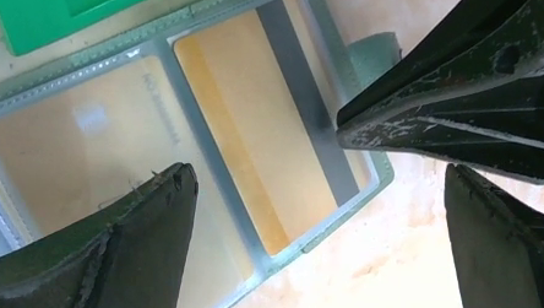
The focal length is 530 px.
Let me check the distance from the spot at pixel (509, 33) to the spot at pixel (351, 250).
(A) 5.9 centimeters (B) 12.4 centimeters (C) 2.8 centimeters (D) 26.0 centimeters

B

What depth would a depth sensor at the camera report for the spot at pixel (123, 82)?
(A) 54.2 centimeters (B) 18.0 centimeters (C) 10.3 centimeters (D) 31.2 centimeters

B

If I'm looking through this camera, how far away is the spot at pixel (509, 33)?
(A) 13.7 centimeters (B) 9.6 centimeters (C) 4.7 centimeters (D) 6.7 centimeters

A

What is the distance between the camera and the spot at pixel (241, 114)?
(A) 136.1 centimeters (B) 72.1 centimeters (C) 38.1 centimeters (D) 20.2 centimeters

D

